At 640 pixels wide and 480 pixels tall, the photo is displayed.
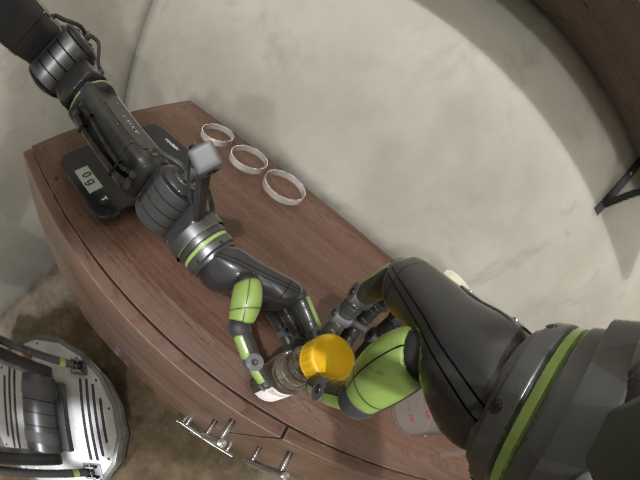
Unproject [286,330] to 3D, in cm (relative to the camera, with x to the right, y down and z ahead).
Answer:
(-4.0, 10.9, 29.2)

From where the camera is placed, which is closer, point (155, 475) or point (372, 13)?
point (372, 13)

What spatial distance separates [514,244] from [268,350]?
53.3 centimetres

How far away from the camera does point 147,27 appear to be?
18.21 inches

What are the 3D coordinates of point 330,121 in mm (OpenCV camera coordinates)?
(21, -239, 477)

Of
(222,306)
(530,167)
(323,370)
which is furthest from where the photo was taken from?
(530,167)

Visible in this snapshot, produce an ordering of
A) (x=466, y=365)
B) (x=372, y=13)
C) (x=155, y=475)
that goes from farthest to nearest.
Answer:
(x=155, y=475)
(x=372, y=13)
(x=466, y=365)

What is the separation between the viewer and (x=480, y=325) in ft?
0.218

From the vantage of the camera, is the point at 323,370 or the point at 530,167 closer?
the point at 323,370

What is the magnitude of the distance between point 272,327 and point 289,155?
38.2cm

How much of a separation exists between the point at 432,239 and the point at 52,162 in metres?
0.749

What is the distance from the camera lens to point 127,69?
54.4 cm

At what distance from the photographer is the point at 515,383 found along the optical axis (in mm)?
43

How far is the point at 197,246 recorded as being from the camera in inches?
8.96

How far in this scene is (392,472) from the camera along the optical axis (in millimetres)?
246

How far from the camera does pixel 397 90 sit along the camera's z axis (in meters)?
0.400

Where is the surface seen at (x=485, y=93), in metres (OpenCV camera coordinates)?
(0.298, -0.263, 0.339)

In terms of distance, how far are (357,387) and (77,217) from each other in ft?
1.243

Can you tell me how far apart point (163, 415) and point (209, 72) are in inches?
45.64

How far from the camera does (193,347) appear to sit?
243 mm

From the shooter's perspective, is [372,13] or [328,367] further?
[372,13]

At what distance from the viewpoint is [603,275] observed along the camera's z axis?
36.3 cm

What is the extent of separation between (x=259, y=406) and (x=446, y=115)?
1.749ft
